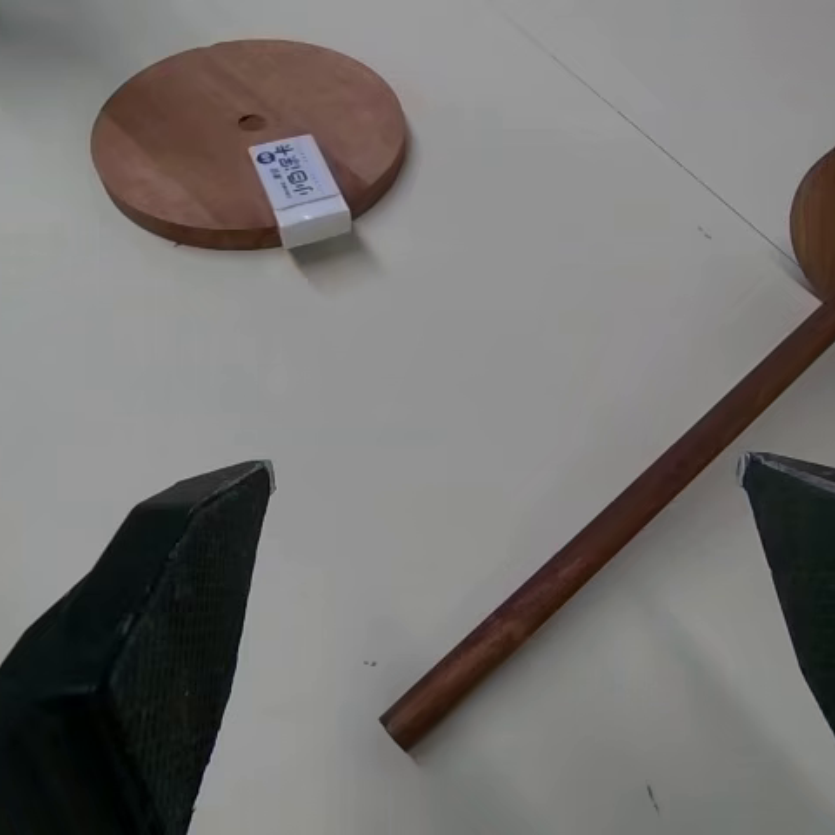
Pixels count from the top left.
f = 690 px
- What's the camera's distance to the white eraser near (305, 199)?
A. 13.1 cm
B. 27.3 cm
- B.
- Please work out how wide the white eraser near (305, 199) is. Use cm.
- 2.7 cm
